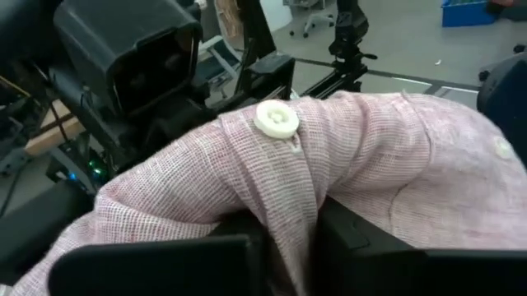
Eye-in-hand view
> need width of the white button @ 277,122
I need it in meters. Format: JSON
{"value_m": 0.012}
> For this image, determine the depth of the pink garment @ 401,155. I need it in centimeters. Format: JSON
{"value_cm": 9.3}
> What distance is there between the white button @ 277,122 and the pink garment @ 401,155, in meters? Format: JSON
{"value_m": 0.050}
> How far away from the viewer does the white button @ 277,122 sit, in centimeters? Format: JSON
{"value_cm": 7.3}
